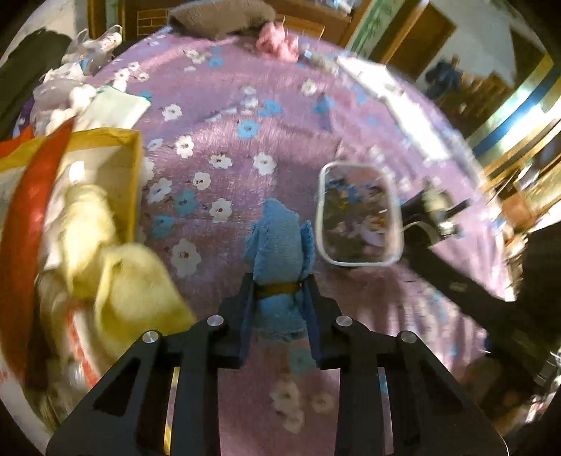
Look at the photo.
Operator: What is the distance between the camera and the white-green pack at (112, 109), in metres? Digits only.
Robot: 0.151
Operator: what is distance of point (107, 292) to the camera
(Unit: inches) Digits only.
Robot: 2.7
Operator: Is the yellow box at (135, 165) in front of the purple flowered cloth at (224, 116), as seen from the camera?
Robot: yes
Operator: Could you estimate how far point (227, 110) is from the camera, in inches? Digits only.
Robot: 8.1
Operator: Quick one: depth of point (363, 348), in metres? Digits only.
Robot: 0.061
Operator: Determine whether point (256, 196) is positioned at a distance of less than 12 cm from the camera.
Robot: no
